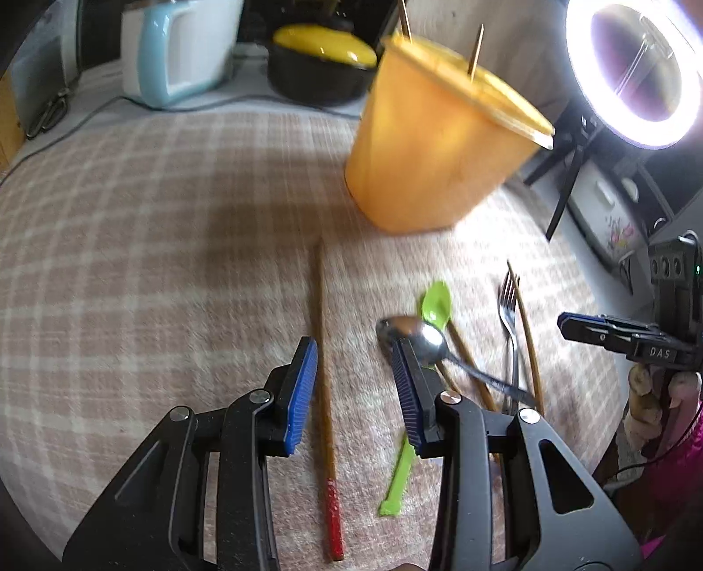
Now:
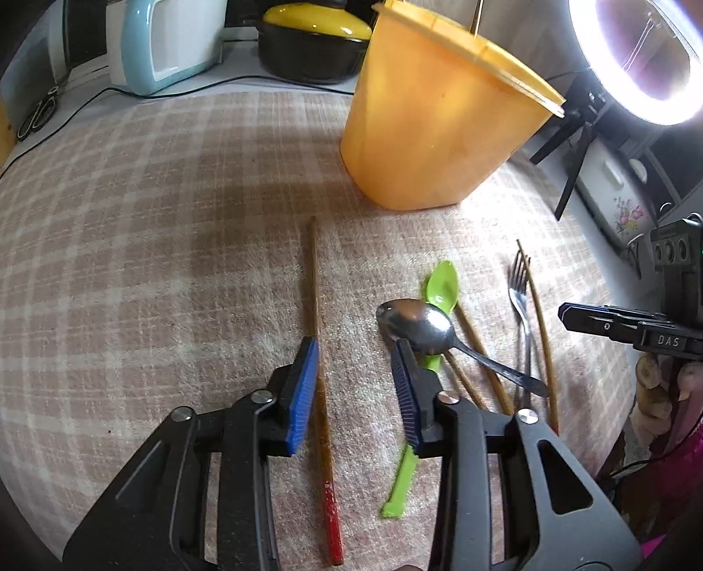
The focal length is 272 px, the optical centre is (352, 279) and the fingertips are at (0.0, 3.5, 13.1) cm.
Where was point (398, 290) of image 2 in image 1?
[396, 307]
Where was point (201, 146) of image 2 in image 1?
[214, 164]
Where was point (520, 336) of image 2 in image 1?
[508, 350]
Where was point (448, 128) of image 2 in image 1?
[446, 159]
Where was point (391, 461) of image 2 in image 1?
[388, 462]
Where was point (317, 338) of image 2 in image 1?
[321, 348]
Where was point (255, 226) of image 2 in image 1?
[266, 244]
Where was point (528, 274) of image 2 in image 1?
[517, 293]
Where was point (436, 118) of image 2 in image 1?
[435, 151]
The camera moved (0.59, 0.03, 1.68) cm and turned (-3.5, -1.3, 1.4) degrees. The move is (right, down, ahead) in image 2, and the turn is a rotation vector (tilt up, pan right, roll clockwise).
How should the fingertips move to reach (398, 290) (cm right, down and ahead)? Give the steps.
Match in image 1: (396, 307)
Lens distortion: small
Corrected for the turn = (396, 307) rotated by (3.5, 1.3, -1.4) degrees = (403, 289)
Disparity in x = 403 − 398 = 5 px, too small to triangulate
Depth ≈ 17.8 cm
Right of the camera = (x − centre x) × depth / focal length = (398 − 352) × 17.8 / 272 = 3.0 cm
Down from the camera = (y − centre y) × depth / focal length = (290 − 279) × 17.8 / 272 = 0.7 cm
Offset = (right, down, depth) − fingertips = (3.0, 0.7, 17.8) − (0.0, 3.5, 13.1) = (3.0, -2.8, 4.7) cm
Between the fingers? no
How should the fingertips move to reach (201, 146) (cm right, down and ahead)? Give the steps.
Match in image 1: (214, 164)
Lens distortion: too large to triangulate
Depth ≈ 18.1 cm
Right of the camera ≈ -12.5 cm
Down from the camera ≈ -11.0 cm
Offset = (right, down, depth) − fingertips = (-12.5, -11.0, 18.1) − (0.0, 3.5, 13.1) = (-12.5, -14.5, 5.0) cm
Between the fingers? no
